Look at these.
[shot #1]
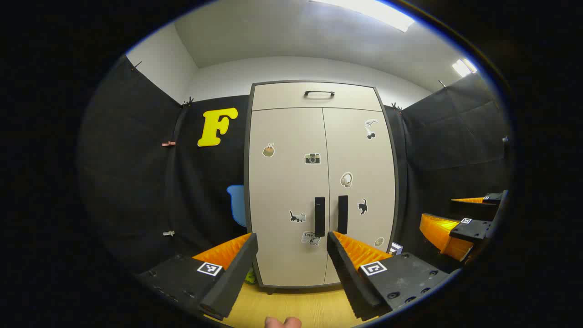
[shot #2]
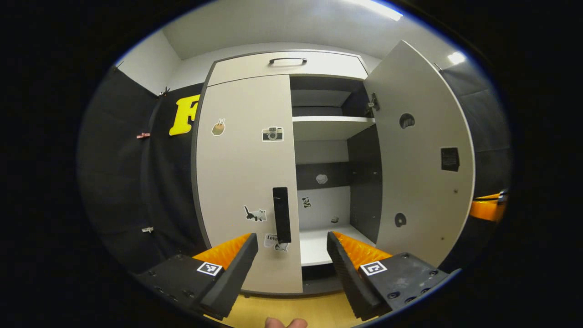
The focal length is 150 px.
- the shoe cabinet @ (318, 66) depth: 352 mm
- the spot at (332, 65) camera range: 354 mm
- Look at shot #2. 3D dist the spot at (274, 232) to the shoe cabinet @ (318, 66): 558 mm
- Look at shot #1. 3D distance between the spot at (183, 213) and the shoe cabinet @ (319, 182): 972 mm
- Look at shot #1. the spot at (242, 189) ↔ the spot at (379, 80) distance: 1987 mm
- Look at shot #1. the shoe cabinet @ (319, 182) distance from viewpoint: 455 mm
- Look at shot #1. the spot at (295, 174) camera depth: 460 mm
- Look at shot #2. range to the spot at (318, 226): 639 mm
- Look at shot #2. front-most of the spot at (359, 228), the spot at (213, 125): the spot at (213, 125)
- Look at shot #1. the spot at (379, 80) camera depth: 1253 mm
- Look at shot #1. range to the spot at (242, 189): 862 mm
